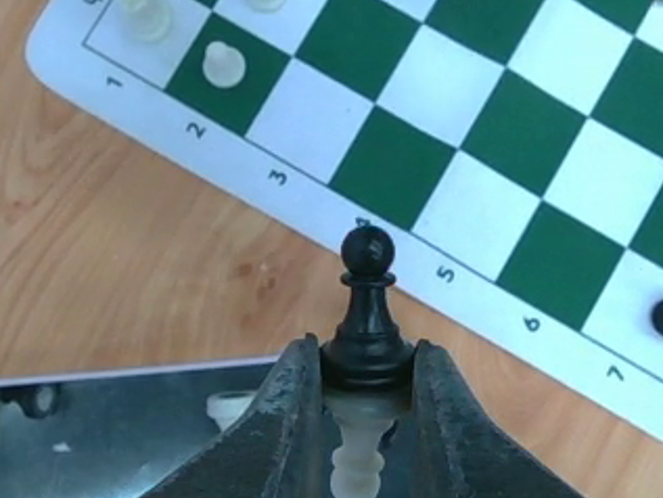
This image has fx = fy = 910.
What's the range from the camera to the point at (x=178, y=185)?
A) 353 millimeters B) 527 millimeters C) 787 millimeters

A

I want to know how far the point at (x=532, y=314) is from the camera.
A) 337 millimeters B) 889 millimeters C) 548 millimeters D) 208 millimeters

A

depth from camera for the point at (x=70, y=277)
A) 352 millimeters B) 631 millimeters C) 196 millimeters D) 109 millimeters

A

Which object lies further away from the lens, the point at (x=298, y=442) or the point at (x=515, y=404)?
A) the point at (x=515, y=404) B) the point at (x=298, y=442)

A

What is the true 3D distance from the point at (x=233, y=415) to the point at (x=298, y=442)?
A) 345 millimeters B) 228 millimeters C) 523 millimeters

B

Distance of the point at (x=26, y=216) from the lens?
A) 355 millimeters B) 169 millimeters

A

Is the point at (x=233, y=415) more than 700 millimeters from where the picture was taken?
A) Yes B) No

B

